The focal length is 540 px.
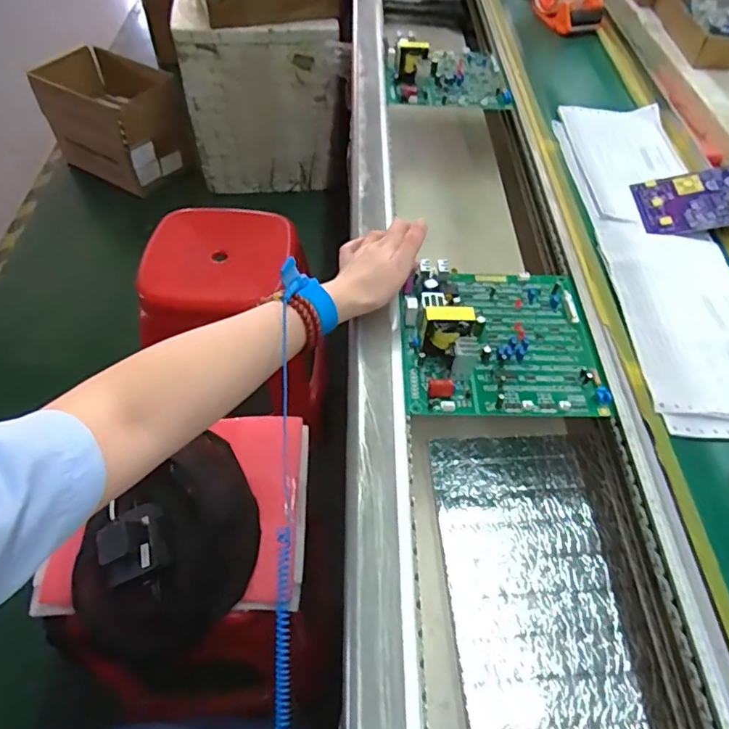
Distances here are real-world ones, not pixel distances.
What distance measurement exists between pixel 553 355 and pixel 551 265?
166 millimetres

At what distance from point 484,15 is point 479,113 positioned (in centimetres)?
21.1

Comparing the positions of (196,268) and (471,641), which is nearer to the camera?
(471,641)

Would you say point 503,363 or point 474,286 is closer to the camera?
point 503,363

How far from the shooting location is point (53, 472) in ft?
0.89

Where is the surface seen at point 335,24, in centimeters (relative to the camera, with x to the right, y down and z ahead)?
(-8.0, -94.3, 155.2)

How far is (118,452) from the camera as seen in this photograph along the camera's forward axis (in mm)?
328

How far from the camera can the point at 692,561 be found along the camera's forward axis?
381 mm

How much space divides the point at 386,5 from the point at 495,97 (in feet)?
1.75

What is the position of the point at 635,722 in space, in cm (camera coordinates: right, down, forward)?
(21.4, 28.2, 40.6)

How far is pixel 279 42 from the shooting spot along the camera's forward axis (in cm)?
153.0

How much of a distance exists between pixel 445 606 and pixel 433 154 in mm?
723

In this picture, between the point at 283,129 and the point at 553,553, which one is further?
the point at 283,129

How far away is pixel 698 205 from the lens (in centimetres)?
62.0

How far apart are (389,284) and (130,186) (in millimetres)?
1727

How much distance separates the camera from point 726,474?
16.81 inches

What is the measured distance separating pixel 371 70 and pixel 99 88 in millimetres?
1499

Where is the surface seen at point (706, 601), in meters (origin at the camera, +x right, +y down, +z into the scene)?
(0.240, 0.167, 0.365)

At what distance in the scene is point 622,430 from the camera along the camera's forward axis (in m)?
0.46

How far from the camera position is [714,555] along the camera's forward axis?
1.231ft

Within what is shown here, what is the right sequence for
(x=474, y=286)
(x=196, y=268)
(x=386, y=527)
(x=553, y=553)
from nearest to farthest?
(x=386, y=527)
(x=553, y=553)
(x=474, y=286)
(x=196, y=268)

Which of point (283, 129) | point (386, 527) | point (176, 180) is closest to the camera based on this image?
point (386, 527)

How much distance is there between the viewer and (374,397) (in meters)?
0.47
